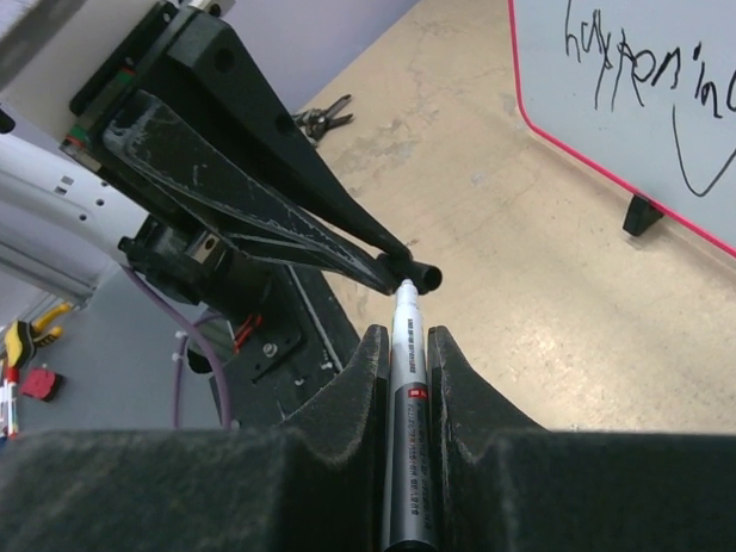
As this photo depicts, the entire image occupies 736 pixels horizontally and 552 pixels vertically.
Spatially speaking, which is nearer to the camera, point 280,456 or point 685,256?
point 280,456

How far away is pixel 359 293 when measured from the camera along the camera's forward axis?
504 mm

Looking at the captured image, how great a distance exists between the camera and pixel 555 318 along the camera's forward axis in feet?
1.238

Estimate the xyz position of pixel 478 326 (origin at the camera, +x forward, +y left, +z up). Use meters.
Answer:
(0.411, -0.090, -0.040)

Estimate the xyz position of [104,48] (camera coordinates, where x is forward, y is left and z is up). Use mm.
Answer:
(172, 83, 72)

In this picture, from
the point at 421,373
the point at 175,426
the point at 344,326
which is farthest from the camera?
the point at 175,426

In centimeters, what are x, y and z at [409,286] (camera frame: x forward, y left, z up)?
(18.1, -1.5, -0.4)

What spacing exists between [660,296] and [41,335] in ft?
2.677

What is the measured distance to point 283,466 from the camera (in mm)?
43

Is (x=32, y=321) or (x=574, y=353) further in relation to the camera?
(x=32, y=321)

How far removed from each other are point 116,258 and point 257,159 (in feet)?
1.036

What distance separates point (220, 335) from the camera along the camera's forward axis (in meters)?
0.576

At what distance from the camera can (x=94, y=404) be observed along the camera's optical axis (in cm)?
64.0

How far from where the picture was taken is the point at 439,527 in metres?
0.083

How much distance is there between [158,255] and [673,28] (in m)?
0.412

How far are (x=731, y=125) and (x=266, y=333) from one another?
16.81 inches

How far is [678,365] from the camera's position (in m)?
0.314

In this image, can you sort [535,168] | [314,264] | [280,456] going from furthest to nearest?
[535,168] > [314,264] > [280,456]

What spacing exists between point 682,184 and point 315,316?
338mm

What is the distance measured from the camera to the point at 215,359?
549 mm

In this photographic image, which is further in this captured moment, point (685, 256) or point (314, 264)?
point (685, 256)

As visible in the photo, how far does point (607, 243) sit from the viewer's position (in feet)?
1.253

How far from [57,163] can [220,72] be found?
34.3cm
